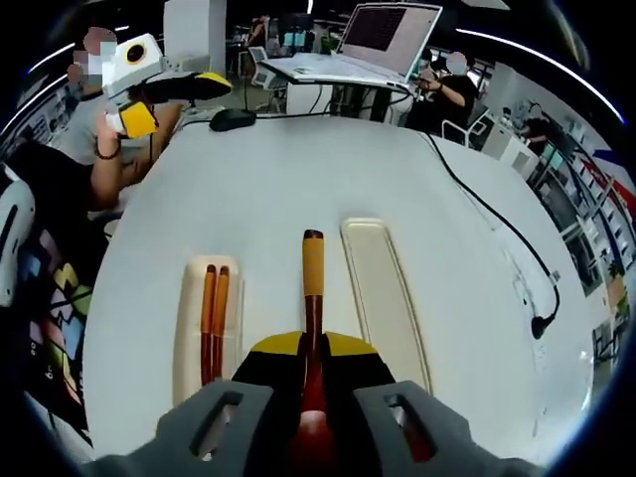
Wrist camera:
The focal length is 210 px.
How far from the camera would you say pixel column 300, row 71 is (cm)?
30.1 cm
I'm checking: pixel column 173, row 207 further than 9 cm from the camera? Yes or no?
yes
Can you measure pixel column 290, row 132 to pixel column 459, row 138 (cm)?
189.6 cm
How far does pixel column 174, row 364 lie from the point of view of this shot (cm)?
10.9 cm
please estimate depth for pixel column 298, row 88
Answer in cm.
151.5 cm
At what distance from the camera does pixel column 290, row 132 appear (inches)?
14.3 in
